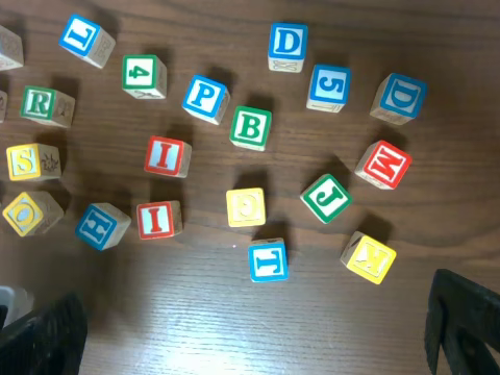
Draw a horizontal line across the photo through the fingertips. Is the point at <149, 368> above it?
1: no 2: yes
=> 1
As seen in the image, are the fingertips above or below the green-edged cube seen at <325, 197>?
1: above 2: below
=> 2
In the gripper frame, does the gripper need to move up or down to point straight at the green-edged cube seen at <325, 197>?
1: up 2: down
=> 2
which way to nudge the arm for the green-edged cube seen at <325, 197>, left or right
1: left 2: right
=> 2
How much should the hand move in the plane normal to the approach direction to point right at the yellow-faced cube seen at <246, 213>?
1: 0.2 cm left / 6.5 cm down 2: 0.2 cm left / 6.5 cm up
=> 1
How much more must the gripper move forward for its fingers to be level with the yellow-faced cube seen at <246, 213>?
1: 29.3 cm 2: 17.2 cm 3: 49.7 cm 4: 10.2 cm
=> 2
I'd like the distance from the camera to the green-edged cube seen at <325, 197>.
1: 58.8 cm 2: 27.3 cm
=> 2
